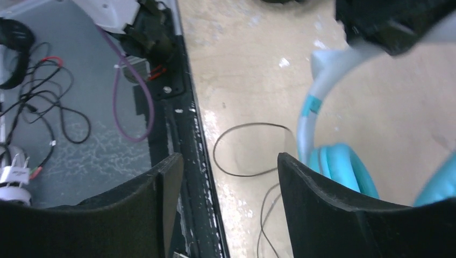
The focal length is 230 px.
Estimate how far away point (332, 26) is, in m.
0.42
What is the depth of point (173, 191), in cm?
12.7
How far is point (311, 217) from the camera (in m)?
0.09
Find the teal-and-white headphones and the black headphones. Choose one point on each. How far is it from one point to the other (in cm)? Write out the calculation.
Teal-and-white headphones: pixel (331, 159), depth ≈ 19.1 cm
Black headphones: pixel (16, 34), depth ≈ 55.3 cm
Gap in the image plane ≈ 65.0 cm
Depth gap = 55.3 - 19.1 = 36.2 cm
Straight-line distance = sqrt(gap in the image plane^2 + depth gap^2) = sqrt(65.0^2 + 36.2^2) = 74.4 cm
